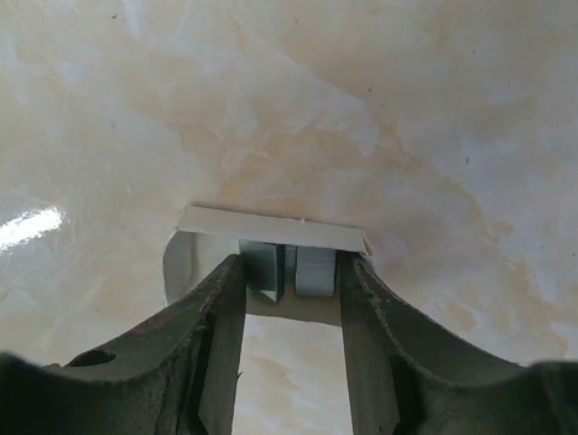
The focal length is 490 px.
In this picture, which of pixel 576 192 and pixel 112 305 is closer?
pixel 576 192

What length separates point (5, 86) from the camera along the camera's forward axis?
0.133 metres

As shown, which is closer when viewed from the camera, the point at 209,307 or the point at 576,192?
the point at 209,307

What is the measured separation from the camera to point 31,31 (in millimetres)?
126

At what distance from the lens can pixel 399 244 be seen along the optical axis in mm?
151

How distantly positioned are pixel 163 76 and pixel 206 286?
57 mm

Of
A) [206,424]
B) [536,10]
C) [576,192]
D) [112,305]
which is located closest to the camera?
[206,424]

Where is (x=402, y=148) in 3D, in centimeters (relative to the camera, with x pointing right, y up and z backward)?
(3.2, 1.9, -13.4)

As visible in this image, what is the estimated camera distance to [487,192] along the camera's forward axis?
139 millimetres

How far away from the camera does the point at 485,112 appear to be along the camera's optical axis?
12.8cm

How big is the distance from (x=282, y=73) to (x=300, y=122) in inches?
0.55

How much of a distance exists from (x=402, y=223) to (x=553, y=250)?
4.9 cm

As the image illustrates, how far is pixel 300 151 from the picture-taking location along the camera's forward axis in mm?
137

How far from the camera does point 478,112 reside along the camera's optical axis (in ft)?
0.419

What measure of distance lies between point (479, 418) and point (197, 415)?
47mm

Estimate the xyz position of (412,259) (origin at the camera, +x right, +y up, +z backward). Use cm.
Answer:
(3.9, -1.3, -15.3)

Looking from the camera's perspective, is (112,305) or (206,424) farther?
(112,305)

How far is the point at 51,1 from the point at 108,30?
15 mm

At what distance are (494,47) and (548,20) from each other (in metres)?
0.014

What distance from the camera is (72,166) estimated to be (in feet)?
0.474

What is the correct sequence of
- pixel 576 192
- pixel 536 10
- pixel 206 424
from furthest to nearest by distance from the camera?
pixel 576 192, pixel 536 10, pixel 206 424

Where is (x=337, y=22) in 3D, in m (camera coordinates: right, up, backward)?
(0.012, 0.049, -0.119)

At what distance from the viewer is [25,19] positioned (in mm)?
124
